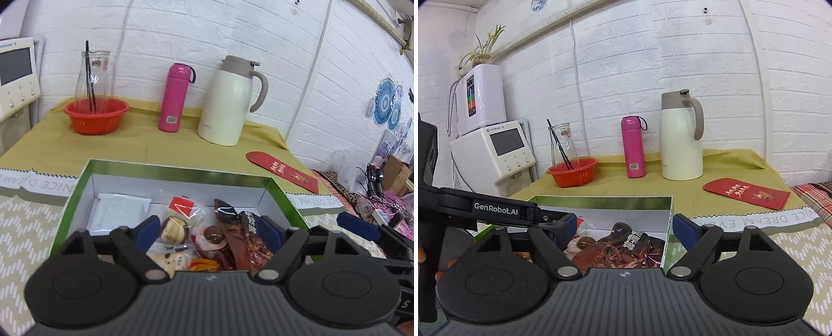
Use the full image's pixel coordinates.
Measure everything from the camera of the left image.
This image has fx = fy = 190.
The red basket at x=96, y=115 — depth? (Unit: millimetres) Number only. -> 366
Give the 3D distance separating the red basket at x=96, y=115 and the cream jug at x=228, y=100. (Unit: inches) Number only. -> 13.5
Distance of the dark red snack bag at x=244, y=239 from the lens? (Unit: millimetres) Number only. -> 213
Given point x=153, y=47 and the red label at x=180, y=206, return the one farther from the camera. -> point x=153, y=47
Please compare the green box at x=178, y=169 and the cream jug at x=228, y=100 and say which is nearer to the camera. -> green box
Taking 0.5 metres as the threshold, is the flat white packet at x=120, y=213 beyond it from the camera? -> no
